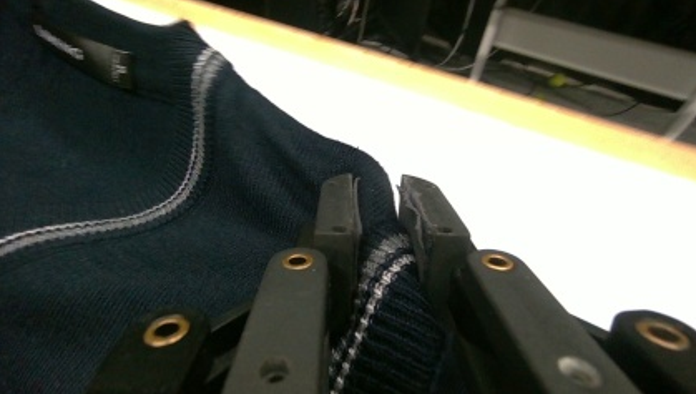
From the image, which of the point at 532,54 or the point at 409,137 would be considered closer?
the point at 409,137

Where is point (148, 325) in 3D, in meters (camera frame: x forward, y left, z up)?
(0.057, 0.032, -0.021)

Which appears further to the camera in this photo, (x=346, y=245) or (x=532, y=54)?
(x=532, y=54)

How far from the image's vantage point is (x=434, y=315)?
84 millimetres

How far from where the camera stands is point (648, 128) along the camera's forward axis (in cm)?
151.9

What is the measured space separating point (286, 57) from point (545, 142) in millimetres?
268

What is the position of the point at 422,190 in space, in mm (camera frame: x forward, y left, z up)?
(102, -21, 2)

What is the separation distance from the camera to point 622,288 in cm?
21.3

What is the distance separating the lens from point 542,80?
68.22 inches

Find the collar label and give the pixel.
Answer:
(103, 60)

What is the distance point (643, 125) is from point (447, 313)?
6.371 ft

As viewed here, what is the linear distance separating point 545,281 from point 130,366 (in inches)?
8.77

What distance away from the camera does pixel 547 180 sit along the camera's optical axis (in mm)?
274

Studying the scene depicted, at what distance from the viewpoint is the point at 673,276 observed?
0.219 m

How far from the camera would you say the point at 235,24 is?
1.563 ft

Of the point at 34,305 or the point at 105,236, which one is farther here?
the point at 105,236

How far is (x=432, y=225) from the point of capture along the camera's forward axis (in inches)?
3.31

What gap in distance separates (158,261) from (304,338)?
107mm
